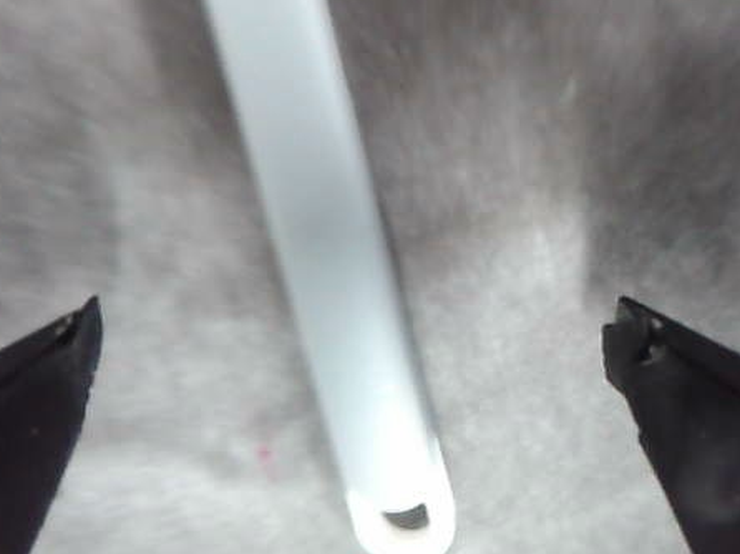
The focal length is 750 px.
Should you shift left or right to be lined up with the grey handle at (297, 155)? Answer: Left, no doubt.
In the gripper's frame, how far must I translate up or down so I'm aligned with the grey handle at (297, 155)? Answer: The gripper should go 1.1 inches up.
